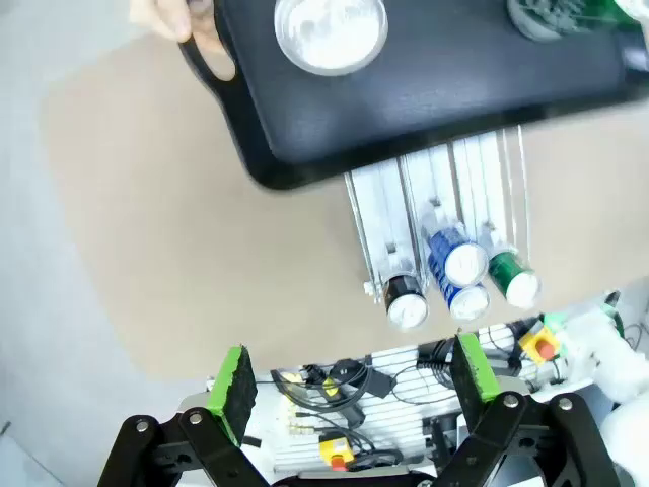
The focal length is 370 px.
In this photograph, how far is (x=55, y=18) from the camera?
1097mm

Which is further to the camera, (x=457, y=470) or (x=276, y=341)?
(x=276, y=341)

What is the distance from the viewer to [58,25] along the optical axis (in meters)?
1.11

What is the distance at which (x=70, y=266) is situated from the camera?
1591mm

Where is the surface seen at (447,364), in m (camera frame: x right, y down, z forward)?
(0.272, 0.256, 0.753)

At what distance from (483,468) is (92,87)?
0.64m

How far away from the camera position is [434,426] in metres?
0.79

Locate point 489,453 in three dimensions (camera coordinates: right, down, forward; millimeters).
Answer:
(41, 50, 75)

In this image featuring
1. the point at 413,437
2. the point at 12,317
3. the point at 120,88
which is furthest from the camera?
the point at 12,317

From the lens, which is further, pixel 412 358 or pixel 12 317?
pixel 12 317

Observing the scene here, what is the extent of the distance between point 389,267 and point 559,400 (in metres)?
0.41

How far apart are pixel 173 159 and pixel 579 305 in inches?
35.75

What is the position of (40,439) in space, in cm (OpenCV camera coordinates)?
(-258.1, 173.8, 227.8)

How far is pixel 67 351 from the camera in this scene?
1809 mm

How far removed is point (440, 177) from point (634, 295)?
169.8 centimetres

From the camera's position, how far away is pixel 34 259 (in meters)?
1.59

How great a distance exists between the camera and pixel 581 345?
26.29 inches

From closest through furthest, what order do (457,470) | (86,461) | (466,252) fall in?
(457,470), (466,252), (86,461)

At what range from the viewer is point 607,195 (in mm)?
494

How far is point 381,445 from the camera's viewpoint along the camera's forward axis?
912 mm

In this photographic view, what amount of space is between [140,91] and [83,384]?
2216mm

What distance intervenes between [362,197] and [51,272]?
1.90 m

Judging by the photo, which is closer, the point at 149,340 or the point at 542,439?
the point at 542,439
